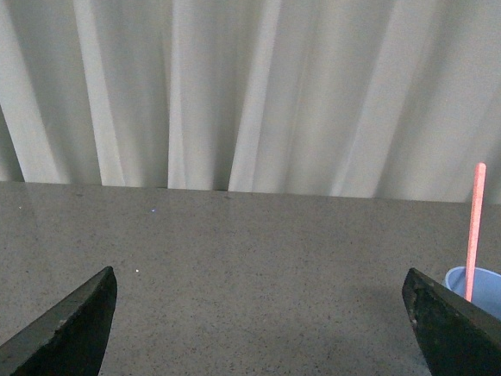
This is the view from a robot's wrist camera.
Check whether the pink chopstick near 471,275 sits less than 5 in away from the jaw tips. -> no
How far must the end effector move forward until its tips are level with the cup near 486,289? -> Approx. 19 cm.
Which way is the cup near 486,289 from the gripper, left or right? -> right
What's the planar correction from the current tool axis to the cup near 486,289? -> 26 cm right, then 18 cm down.
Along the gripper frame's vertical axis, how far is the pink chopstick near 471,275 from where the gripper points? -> 14 cm down.
